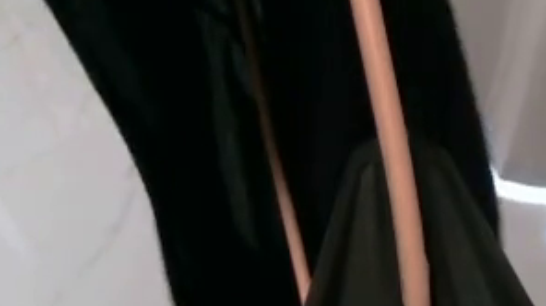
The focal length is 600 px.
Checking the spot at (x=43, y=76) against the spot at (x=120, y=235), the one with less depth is the spot at (x=120, y=235).
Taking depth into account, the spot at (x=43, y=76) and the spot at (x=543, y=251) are 1.54 m apart.
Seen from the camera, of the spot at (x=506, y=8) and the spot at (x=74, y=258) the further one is the spot at (x=74, y=258).
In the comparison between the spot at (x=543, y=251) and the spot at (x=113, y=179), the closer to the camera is the spot at (x=543, y=251).
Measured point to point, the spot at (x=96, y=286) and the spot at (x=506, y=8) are 1.10 m apart.
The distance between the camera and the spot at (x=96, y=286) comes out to 1.40 m.
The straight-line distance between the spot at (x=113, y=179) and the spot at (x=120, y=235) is 0.19 m.
